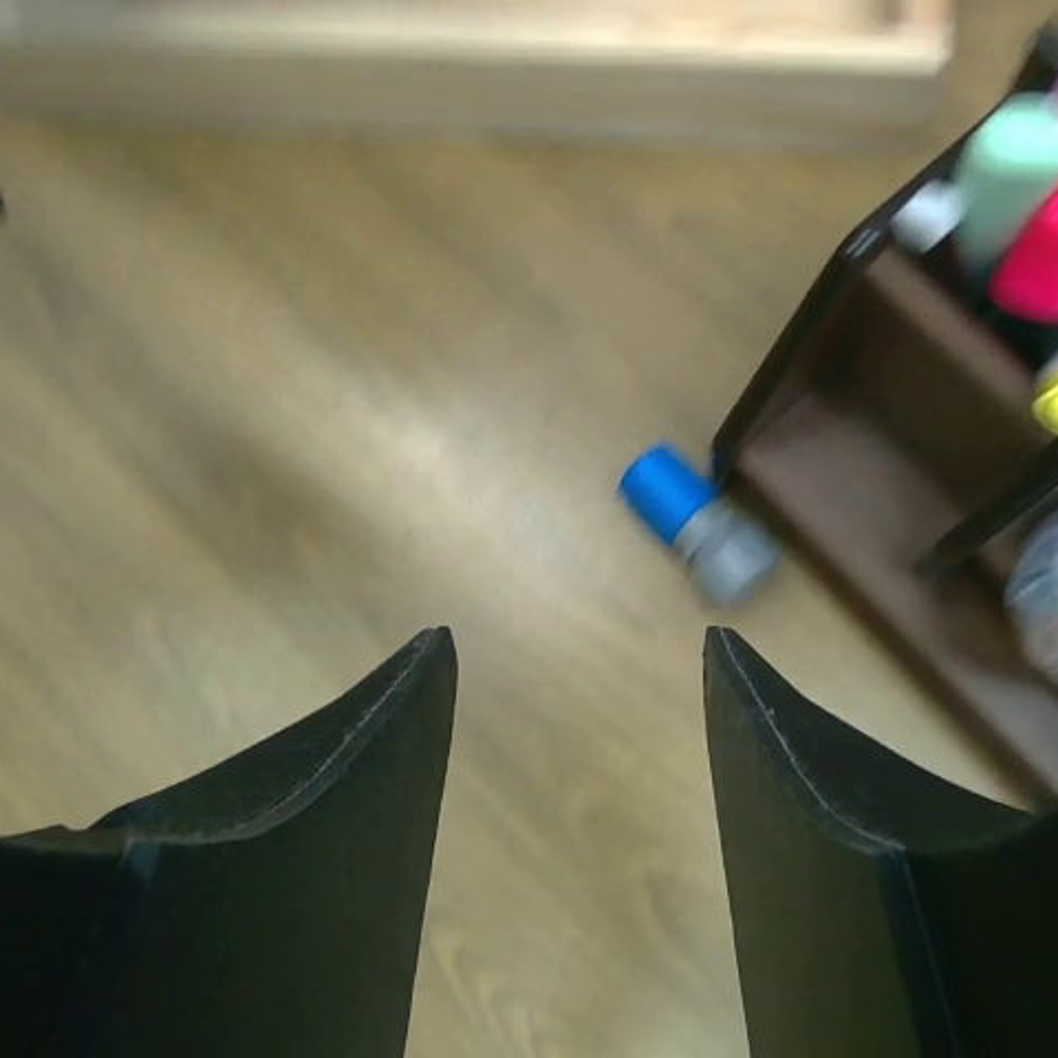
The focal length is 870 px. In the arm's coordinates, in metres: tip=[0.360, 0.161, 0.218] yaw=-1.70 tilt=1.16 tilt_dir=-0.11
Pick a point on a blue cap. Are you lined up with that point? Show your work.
Blue cap: at (662, 486)
Where the gripper would land if lowered vertically: (627, 727)
Gap right in the image ≈ 0.016 m
Gap up in the image ≈ 0.088 m
Image right, in the arm's axes = (cos(yaw), sin(yaw)) = (cos(-1.70), sin(-1.70)) = (-0.129, -0.992)
Image up, in the arm's axes = (-sin(yaw), cos(yaw)) = (0.992, -0.129)
Move = gap right · image right + gap up · image up = 0.016 · (-0.129, -0.992) + 0.088 · (0.992, -0.129) = (0.085, -0.027) m
Target = tip + move = (0.360, 0.161) + (0.085, -0.027) = (0.445, 0.134) m
Distance to move = √(0.085² + (-0.027)²) = 0.089 m
Lined up (within 0.02 m)? 0.089 ≥ 0.02, so no
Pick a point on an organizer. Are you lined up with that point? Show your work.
Organizer: at (882, 435)
Where the gripper would land if lowered vertically: (627, 727)
Gap right in the image ≈ 0.095 m
Gap up in the image ≈ 0.097 m
Image right, in the arm's axes = (cos(yaw), sin(yaw)) = (cos(-1.70), sin(-1.70)) = (-0.129, -0.992)
Image up, in the arm's axes = (-sin(yaw), cos(yaw)) = (0.992, -0.129)
Move = gap right · image right + gap up · image up = 0.095 · (-0.129, -0.992) + 0.097 · (0.992, -0.129) = (0.084, -0.107) m
Target = tip + move = (0.360, 0.161) + (0.084, -0.107) = (0.444, 0.054) m
Distance to move = √(0.084² + (-0.107)²) = 0.136 m
Lined up (within 0.02 m)? 0.136 ≥ 0.02, so no
